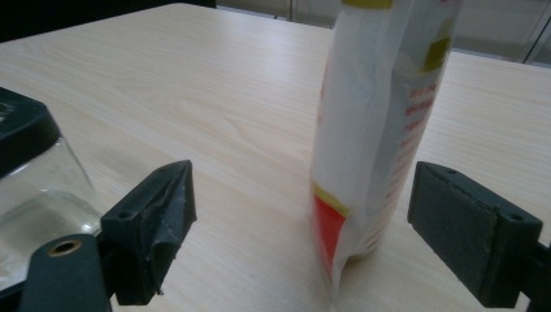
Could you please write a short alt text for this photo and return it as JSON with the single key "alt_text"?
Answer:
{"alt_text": "A white wrapped package with red and gold markings stands on a pale wooden table between two black gripper fingers, with a clear container at the left edge."}
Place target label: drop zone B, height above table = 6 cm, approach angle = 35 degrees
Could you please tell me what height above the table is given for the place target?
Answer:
The height given for the place target is 6 cm above the table.
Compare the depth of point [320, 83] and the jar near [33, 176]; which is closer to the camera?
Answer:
The jar near [33, 176].
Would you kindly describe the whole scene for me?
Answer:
A tall white package with red and gold markings stands on a light wood-grain table, with a black gripper finger on either side of it. At the left edge is part of a clear container with a dark lid. The far edge of the table is visible in the background.
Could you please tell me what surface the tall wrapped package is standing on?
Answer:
A light wood-grain table
